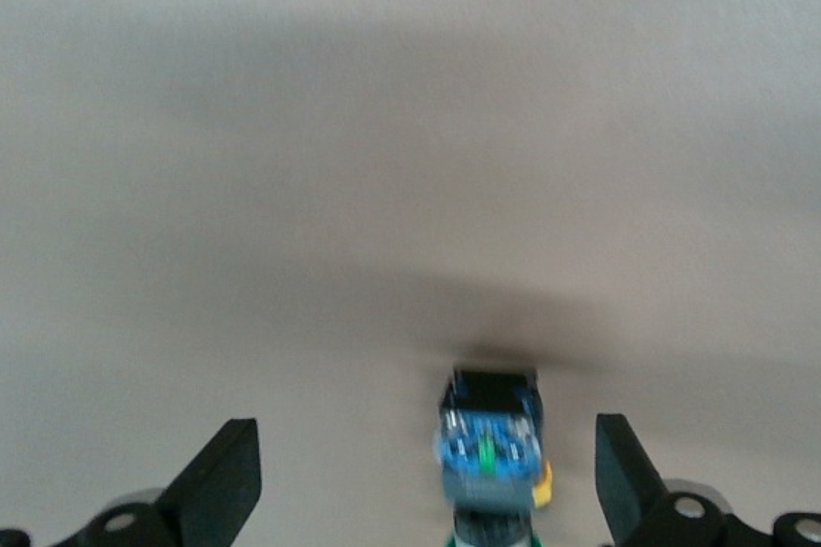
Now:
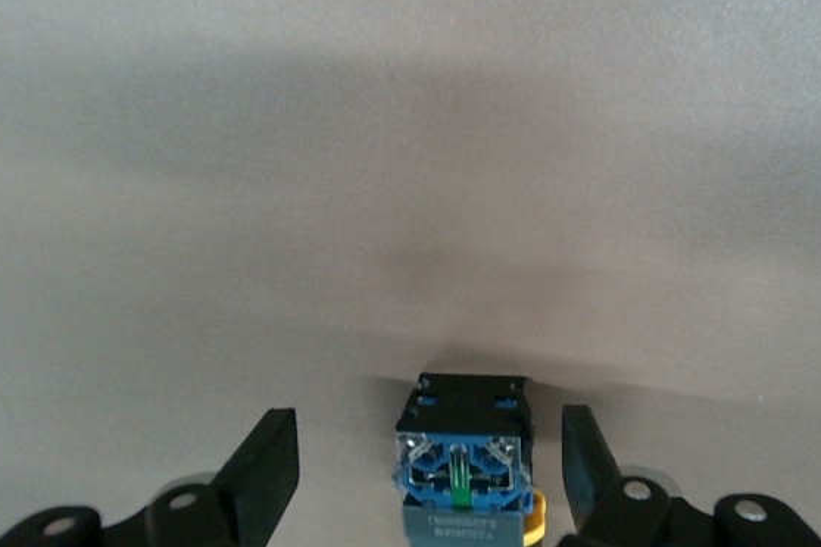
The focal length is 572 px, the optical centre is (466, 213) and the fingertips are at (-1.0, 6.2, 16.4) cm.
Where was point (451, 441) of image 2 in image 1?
[480, 422]
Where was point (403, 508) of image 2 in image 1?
[441, 473]
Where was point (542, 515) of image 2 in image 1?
[548, 476]
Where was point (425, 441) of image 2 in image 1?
[460, 421]
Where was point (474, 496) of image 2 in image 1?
[497, 465]
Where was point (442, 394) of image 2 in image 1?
[472, 385]
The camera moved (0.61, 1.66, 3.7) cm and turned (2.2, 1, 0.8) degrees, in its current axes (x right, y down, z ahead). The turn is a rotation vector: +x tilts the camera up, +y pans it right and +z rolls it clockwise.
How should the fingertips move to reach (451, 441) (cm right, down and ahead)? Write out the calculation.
Match in image 1: (480, 422)
Lens distortion: small
Corrected for the turn = (480, 422) rotated by (-2.2, -1, -0.8) degrees = (473, 447)
Shift in x = 473 − 451 = 22 px
Pixels from centre = 473 − 466 = 7 px
Depth = (focal length × move right − pixels from centre × move ahead) / shift = (572 × 0.61 − 7 × 3.7) / 22 = (348.92 − 25.9) / 22 = 323.02 / 22 = 14.7 cm
Right of the camera = (x − centre x) × depth / focal length = (451 − 466) × 14.7 / 572 = -0.4 cm
Down from the camera = (y − centre y) × depth / focal length = (441 − 213) × 14.7 / 572 = 5.9 cm
From the fingertips = (right, down, depth) − fingertips = (-0.4, 5.9, 14.7) − (-1.0, 6.2, 16.4) = (0.6, -0.3, -1.7) cm
Between the fingers? yes
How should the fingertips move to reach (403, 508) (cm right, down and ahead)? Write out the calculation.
Match in image 1: (441, 473)
Lens distortion: small
Corrected for the turn = (441, 473) rotated by (-2.2, -1, -0.8) degrees = (434, 501)
Shift in x = 434 − 403 = 31 px
Pixels from centre = 434 − 466 = -32 px
Depth = (focal length × move right − pixels from centre × move ahead) / shift = (572 × 0.61 − (-32) × 3.7) / 31 = (348.92 − (-118.4)) / 31 = 467.32 / 31 = 15.1 cm
Right of the camera = (x − centre x) × depth / focal length = (403 − 466) × 15.1 / 572 = -1.7 cm
Down from the camera = (y − centre y) × depth / focal length = (508 − 213) × 15.1 / 572 = 7.8 cm
From the fingertips = (right, down, depth) − fingertips = (-1.7, 7.8, 15.1) − (-1.0, 6.2, 16.4) = (-0.7, 1.6, -1.3) cm
Between the fingers? maybe
